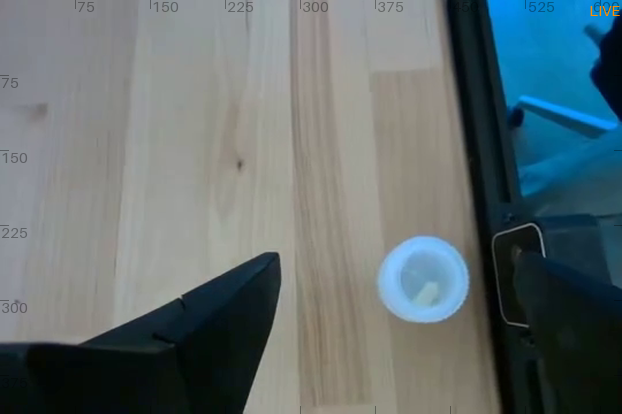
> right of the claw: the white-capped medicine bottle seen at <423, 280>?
Yes
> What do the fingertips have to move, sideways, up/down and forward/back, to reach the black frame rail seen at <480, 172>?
Right: 5.7 centimetres / up: 0.3 centimetres / forward: 11.0 centimetres
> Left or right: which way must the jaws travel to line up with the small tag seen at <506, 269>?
Right
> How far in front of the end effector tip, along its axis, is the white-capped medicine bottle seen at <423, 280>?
2.5 centimetres
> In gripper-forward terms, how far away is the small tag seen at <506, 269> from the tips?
5.8 centimetres
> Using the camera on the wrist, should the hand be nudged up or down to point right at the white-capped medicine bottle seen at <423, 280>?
Down
